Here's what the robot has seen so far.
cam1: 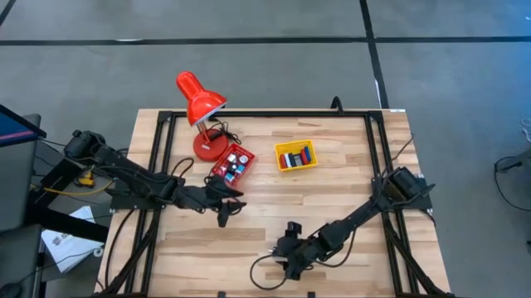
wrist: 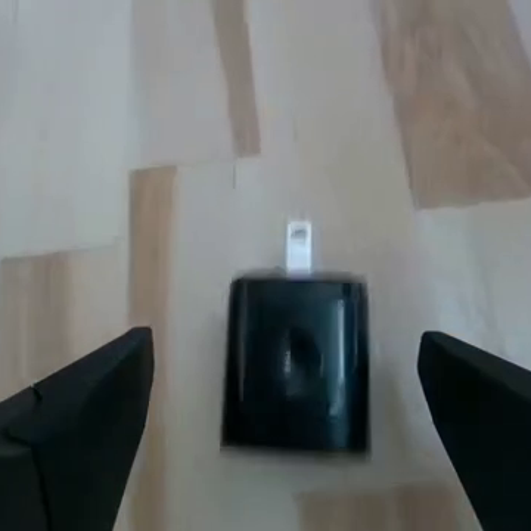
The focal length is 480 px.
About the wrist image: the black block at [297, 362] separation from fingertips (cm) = 0.8
